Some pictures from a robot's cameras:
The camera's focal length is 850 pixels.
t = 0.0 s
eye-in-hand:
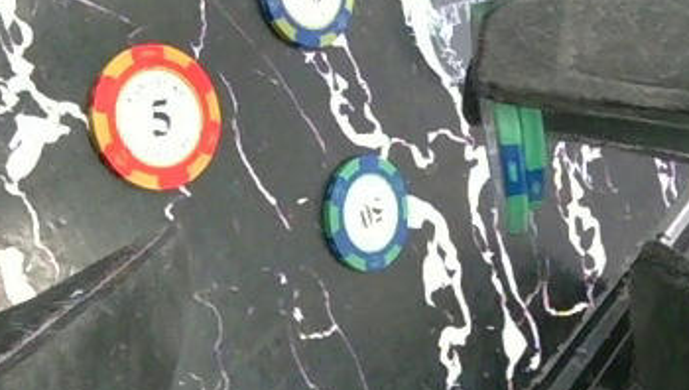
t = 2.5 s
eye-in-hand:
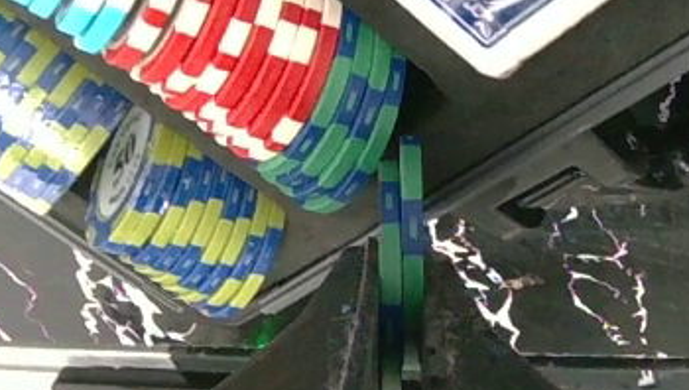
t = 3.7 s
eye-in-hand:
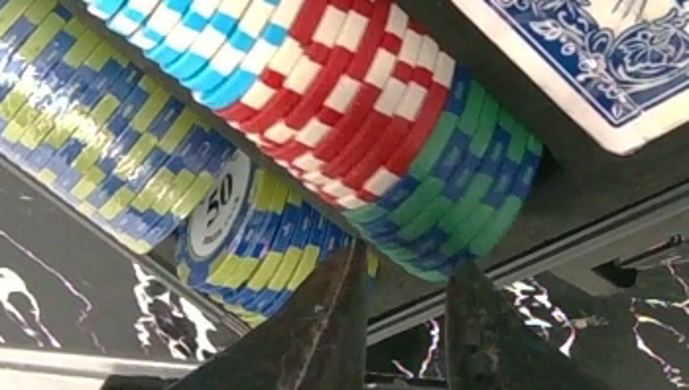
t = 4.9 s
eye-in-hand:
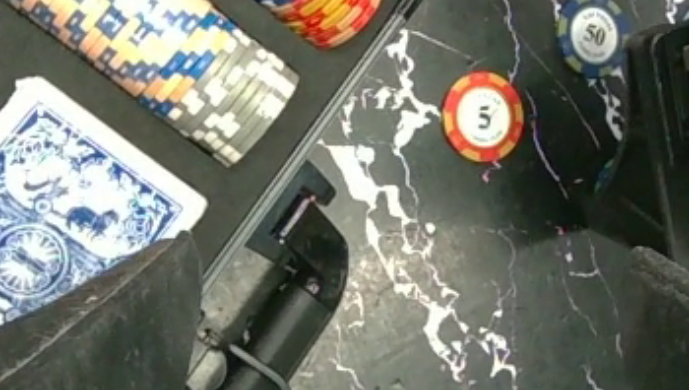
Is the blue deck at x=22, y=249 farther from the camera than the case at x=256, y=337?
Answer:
no
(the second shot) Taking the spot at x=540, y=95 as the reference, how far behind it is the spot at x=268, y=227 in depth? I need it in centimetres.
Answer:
4.3
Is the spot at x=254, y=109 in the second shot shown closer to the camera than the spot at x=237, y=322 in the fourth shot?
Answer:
yes
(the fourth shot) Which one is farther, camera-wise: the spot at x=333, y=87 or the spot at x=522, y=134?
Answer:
spot at x=522, y=134
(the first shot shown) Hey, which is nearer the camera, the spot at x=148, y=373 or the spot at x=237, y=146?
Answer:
spot at x=148, y=373
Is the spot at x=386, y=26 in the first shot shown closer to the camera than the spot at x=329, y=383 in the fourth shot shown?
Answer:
yes
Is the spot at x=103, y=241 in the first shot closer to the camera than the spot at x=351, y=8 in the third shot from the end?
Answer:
no
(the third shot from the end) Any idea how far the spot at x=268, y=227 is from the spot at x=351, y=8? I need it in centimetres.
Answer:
5.9
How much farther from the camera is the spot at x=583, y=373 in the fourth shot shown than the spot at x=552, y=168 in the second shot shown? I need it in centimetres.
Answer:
24.7
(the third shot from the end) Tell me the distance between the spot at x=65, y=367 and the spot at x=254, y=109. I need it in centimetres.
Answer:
29.2
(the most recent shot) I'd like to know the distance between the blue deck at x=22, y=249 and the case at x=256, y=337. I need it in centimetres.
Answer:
9.7
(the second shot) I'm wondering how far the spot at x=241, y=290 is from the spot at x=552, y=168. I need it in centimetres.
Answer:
7.1
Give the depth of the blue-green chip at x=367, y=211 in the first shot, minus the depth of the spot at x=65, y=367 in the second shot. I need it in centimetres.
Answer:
-9.8
